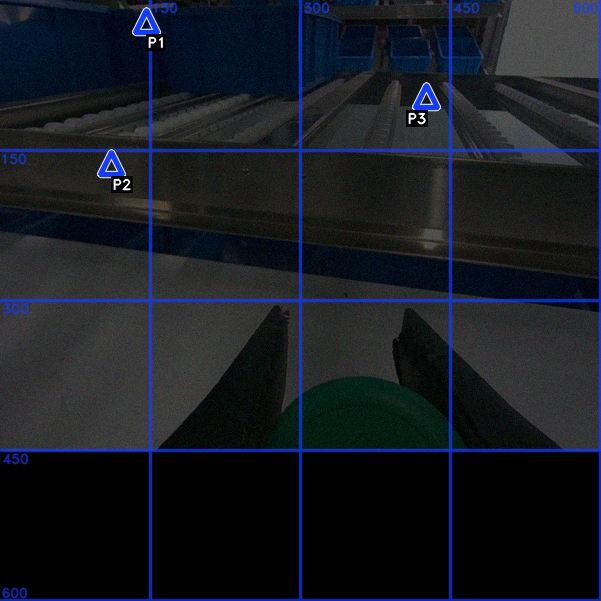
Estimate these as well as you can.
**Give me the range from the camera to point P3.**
112.6 centimetres

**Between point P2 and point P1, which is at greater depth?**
Point P1

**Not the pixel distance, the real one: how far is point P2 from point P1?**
62.0 centimetres

